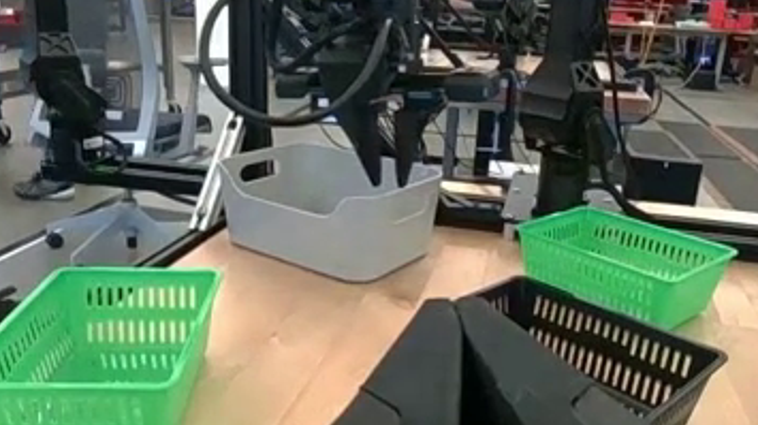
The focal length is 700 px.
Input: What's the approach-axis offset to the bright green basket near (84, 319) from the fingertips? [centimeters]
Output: 32.4cm
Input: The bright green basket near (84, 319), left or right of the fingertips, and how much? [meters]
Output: 0.226m left
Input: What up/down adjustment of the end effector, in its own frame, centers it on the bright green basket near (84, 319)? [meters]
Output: 0.176m down
